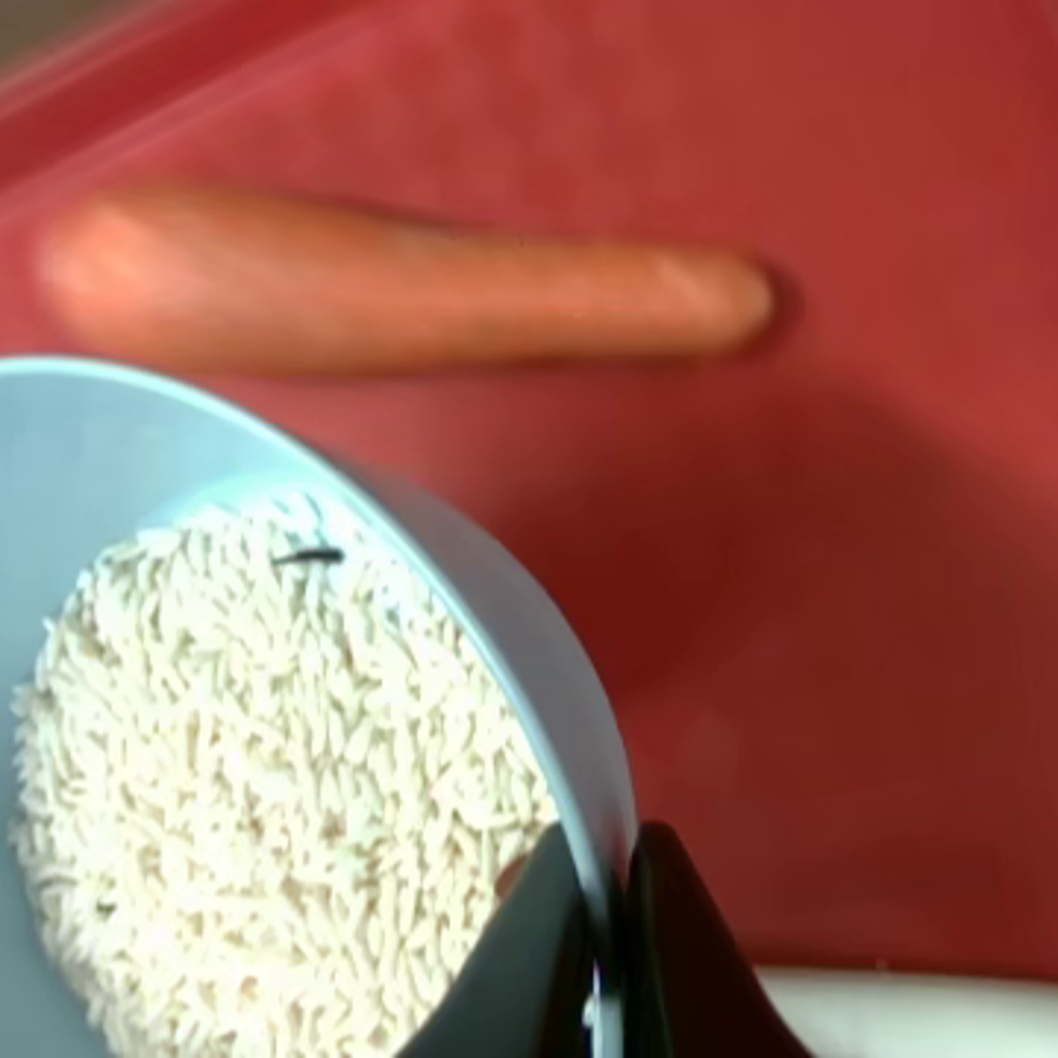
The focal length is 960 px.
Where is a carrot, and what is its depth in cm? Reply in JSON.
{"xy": [201, 277], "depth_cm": 16.7}
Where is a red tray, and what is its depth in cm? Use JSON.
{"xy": [991, 559], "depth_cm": 17.6}
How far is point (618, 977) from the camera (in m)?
0.078
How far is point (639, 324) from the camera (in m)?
0.174
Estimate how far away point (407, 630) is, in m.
0.128
